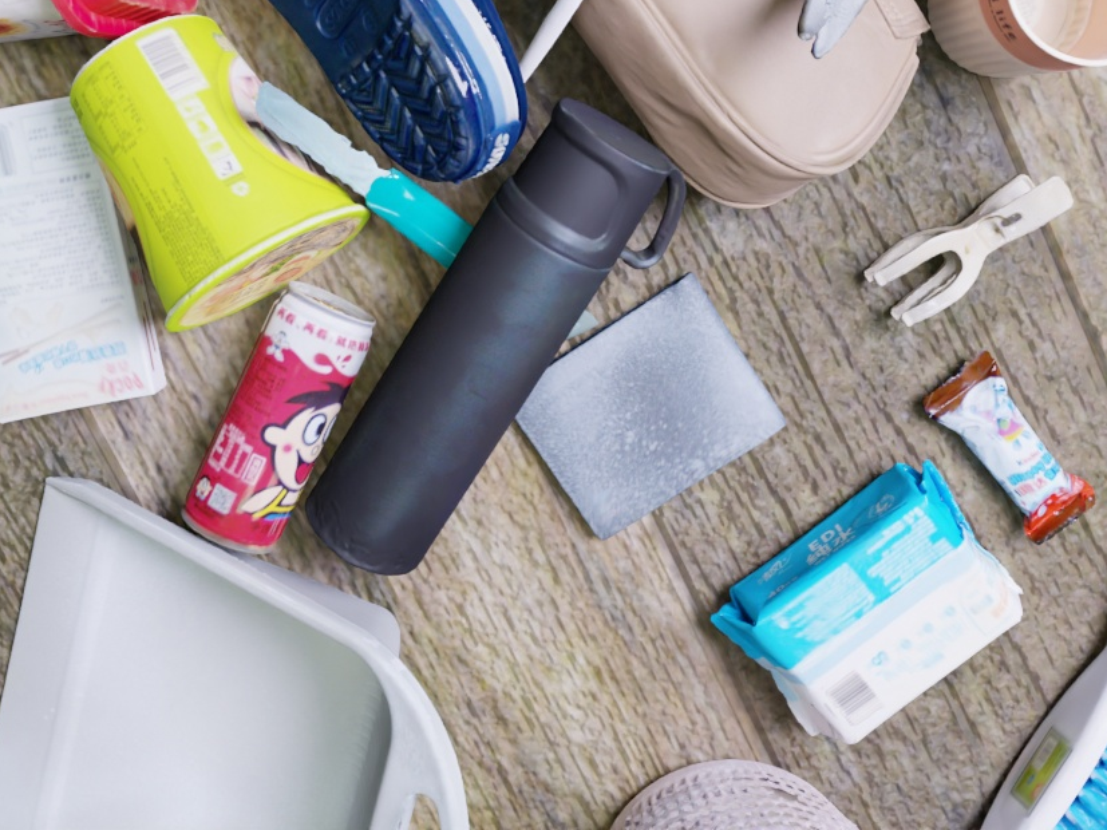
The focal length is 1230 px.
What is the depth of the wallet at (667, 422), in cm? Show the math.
Edge pixels: (551, 473), (741, 350)
Real size ≈ 12.0 cm
Apparent size = √((741 − 551)² + (473 − 350)²) = 226 px
Distance from the camera = focal length × real size / apparent size = 1230 × 12.0 / 226 = 65.3 cm
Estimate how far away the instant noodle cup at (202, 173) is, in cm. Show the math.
Edge pixels: (146, 25), (278, 289)
Real size ≈ 14.3 cm
Apparent size = √((278 − 146)² + (289 − 25)²) = 295 px
Distance from the camera = focal length × real size / apparent size = 1230 × 14.3 / 295 = 59.6 cm
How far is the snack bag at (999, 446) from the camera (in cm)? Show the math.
Edge pixels: (951, 376), (1065, 527)
Real size ≈ 10.0 cm
Apparent size = √((1065 − 951)² + (527 − 376)²) = 189 px
Distance from the camera = focal length × real size / apparent size = 1230 × 10.0 / 189 = 65.1 cm
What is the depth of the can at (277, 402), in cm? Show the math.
Edge pixels: (336, 294), (218, 545)
Real size ≈ 14.2 cm
Apparent size = √((336 − 218)² + (545 − 294)²) = 277 px
Distance from the camera = focal length × real size / apparent size = 1230 × 14.2 / 277 = 63.1 cm
